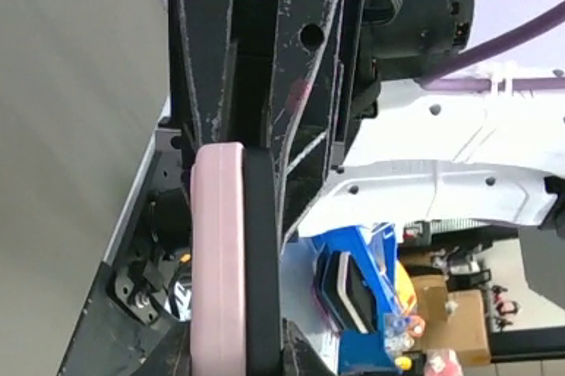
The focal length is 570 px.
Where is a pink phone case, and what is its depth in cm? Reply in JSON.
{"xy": [218, 274], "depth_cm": 12.2}
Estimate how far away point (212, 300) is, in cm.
12.1
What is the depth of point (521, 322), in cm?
439.4
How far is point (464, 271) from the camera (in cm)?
463.1
